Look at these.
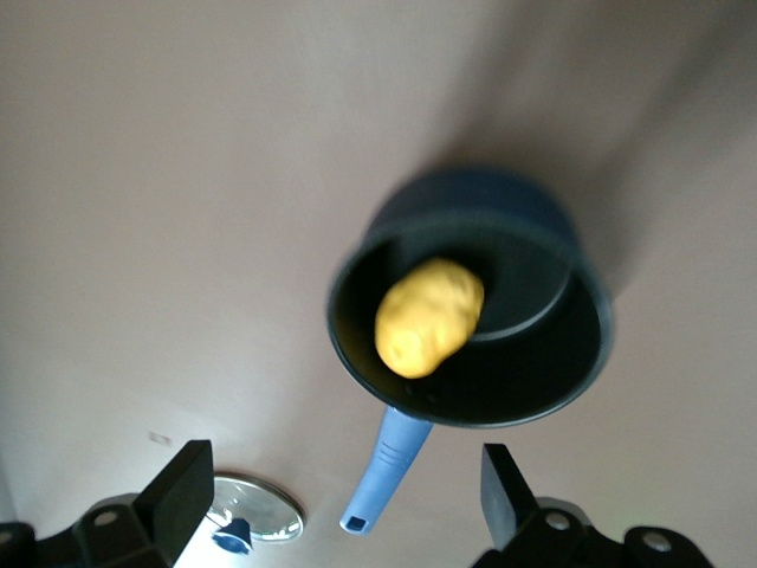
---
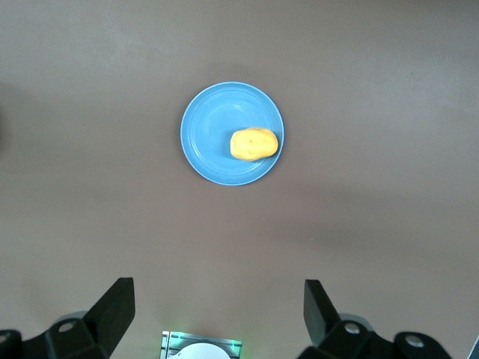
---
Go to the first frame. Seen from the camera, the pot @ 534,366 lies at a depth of 33.6 centimeters.
